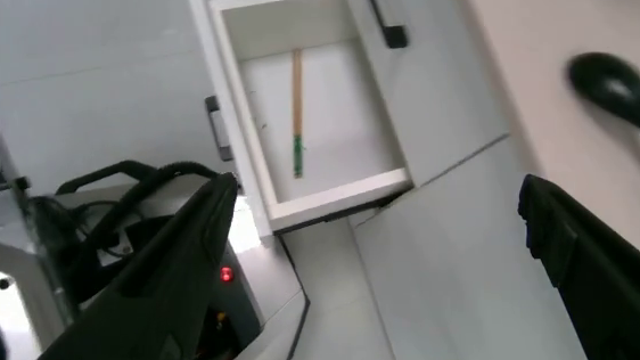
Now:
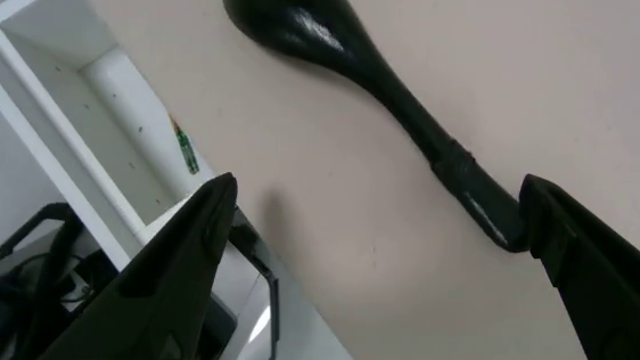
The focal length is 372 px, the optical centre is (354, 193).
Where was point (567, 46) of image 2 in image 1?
out of view
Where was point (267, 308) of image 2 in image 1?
[296, 322]
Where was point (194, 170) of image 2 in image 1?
[298, 175]
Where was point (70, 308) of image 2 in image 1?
[105, 262]
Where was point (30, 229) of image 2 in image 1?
[101, 176]
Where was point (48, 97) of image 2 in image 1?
[234, 74]
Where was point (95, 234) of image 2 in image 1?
[244, 191]
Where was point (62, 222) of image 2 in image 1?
[136, 181]
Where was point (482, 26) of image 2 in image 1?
out of view
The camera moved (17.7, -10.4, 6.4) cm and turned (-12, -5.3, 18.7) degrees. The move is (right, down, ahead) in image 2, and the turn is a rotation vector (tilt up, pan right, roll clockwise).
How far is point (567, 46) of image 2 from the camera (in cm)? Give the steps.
Same point in image 1: out of view, so can't triangulate
Depth ≈ 16.9 cm
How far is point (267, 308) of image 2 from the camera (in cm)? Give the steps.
Same point in image 1: (296, 322)
Lens distortion: small
With the camera's turn undone = (296, 322) rotated by (12, 5.3, -18.7) degrees = (362, 246)
Shift in x = 362 - 267 = 95 px
Pixels from centre = 362 - 354 = 8 px
Depth = (focal length * move right - pixels from centre * move ahead) / shift = (372 * 17.7 - 8 * 6.4) / 95 = (6584.4 - 51.2) / 95 = 6533.2 / 95 = 68.8 cm
